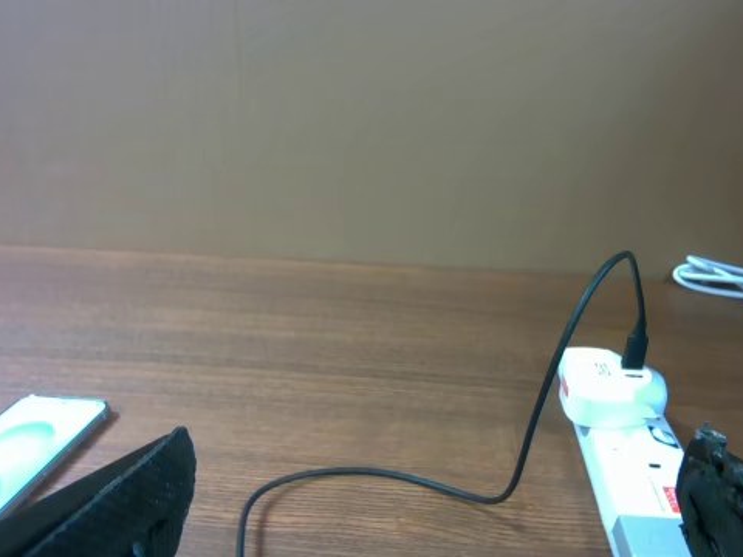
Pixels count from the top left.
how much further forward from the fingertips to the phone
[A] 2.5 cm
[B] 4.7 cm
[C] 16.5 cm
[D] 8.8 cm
[C] 16.5 cm
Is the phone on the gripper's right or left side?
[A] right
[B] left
[B] left
